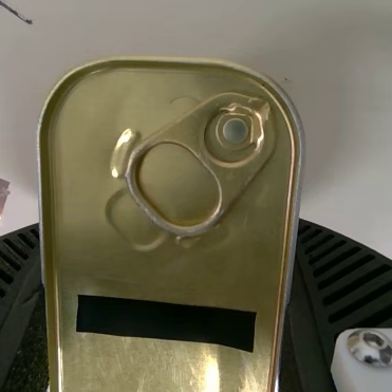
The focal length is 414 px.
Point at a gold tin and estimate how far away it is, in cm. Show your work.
Location: (176, 262)
Edges: (42, 255), (294, 255)
Apparent span = 294 - 42 = 252 px
Real span ≈ 5.7 cm
Distance = focal length · real span / apparent span = 414 · 5.7 / 252 = 9.4 cm
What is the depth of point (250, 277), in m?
0.093
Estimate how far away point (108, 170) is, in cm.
9.2
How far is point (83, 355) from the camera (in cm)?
9.9
